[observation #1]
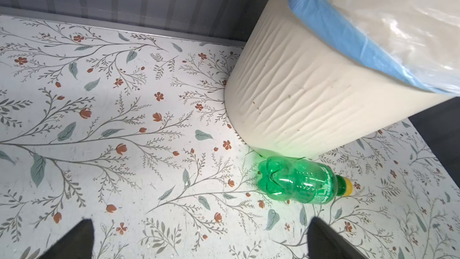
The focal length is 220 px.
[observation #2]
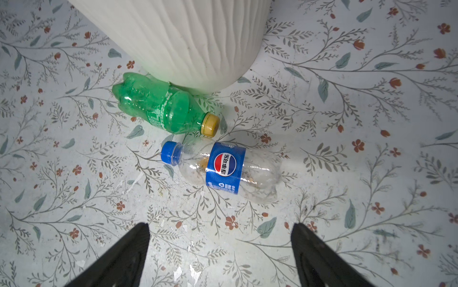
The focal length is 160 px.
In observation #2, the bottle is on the left.
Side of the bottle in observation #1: right.
